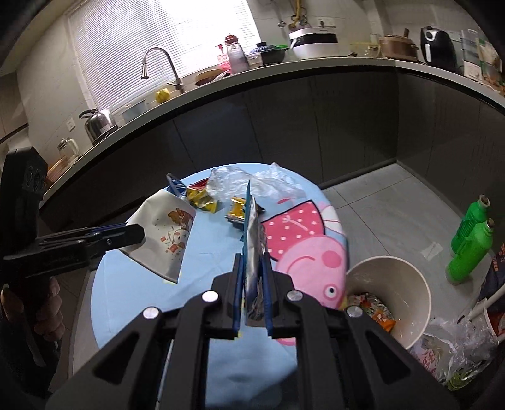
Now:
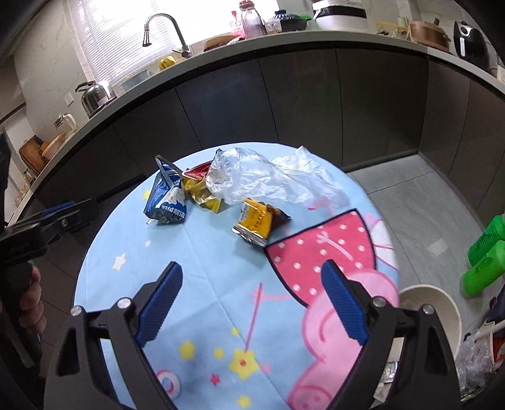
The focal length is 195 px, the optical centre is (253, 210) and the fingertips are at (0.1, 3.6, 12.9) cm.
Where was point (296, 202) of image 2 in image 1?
[266, 195]
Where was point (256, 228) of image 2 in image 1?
[241, 214]
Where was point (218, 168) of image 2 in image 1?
[214, 180]
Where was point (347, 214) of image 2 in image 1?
[305, 203]
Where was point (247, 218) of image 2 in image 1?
[234, 208]
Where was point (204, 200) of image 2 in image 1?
[205, 204]
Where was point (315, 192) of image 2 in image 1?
[279, 189]
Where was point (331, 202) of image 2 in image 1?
[291, 195]
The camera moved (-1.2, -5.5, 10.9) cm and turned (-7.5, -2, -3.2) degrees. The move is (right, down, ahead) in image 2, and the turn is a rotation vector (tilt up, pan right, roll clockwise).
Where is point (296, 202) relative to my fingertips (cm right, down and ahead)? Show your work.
In image 1: (266, 195)
Lens distortion: small
With the camera's turn undone = (266, 195) rotated by (7.5, 2, 3.2) degrees = (275, 170)
Parallax in y = 170 - 202 = -32 px
Pixels from centre = 170 - 210 = -40 px
Depth = (focal length * move down - pixels from centre * move ahead) / parallax = (195 * (-5.5) - (-40) * 10.9) / (-32) = (-1072.5 - (-436)) / (-32) = -636.5 / (-32) = 19.9 cm
Right of the camera = (x - centre x) * depth / focal length = (296 - 253) * 19.9 / 195 = 4.4 cm
Down from the camera = (y - centre y) * depth / focal length = (202 - 210) * 19.9 / 195 = -0.8 cm
Offset = (right, down, depth) - fingertips = (4.4, -0.8, 19.9) - (0.1, 3.6, 12.9) = (4.3, -4.4, 7.0) cm
Between the fingers? no
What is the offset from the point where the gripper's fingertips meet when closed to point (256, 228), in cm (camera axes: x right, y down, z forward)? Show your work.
In image 1: (241, 214)
Lens distortion: small
With the camera's turn undone = (241, 214) rotated by (7.5, 2, 3.2) degrees = (248, 188)
Parallax in y = 188 - 228 = -40 px
Pixels from centre = 188 - 210 = -22 px
Depth = (focal length * move down - pixels from centre * move ahead) / parallax = (195 * (-5.5) - (-22) * 10.9) / (-40) = (-1072.5 - (-239.8)) / (-40) = -832.7 / (-40) = 20.8 cm
Right of the camera = (x - centre x) * depth / focal length = (256 - 253) * 20.8 / 195 = 0.3 cm
Down from the camera = (y - centre y) * depth / focal length = (228 - 210) * 20.8 / 195 = 1.9 cm
Offset = (right, down, depth) - fingertips = (0.3, 1.9, 20.8) - (0.1, 3.6, 12.9) = (0.2, -1.7, 7.9) cm
Between the fingers? no
